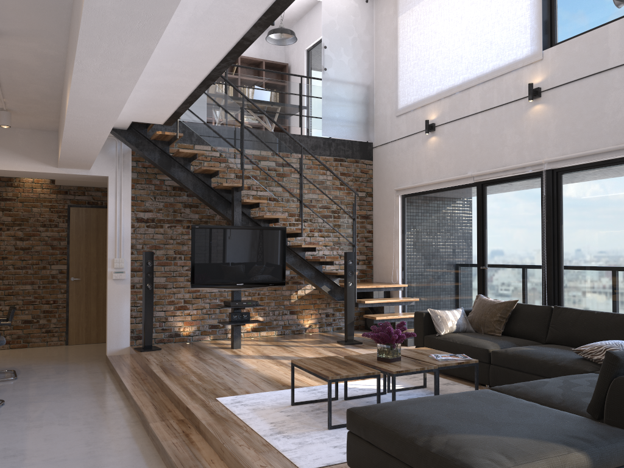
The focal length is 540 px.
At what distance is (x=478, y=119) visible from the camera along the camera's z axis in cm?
650

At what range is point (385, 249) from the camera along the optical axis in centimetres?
824

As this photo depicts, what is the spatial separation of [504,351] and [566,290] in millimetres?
1395

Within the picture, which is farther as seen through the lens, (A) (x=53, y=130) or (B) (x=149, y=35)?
(A) (x=53, y=130)

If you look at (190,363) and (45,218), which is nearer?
(190,363)

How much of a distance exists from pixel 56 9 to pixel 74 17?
44 centimetres

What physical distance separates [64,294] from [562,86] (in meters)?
7.22

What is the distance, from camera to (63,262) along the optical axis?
8166 millimetres

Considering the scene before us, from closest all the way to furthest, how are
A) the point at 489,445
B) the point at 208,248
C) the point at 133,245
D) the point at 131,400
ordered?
the point at 489,445 → the point at 131,400 → the point at 208,248 → the point at 133,245

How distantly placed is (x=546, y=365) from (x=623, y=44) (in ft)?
9.86

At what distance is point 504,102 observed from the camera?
6129mm

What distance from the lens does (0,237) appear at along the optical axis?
7.81m

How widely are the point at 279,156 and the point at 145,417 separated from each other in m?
3.69

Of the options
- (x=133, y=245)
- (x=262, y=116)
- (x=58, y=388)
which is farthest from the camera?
(x=262, y=116)

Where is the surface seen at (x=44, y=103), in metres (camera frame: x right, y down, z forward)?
(-2.66, -1.38, 5.37)

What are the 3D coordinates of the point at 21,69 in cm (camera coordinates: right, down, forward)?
(-235, -140, 437)

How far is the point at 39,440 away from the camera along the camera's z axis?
3980 millimetres

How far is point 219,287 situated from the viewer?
6.46 meters

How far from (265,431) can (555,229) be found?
373cm

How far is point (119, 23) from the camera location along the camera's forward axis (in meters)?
2.47

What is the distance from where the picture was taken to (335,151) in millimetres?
8282

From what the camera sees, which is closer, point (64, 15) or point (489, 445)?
point (489, 445)

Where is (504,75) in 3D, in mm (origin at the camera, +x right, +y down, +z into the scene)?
(2189, -1889, 6133)
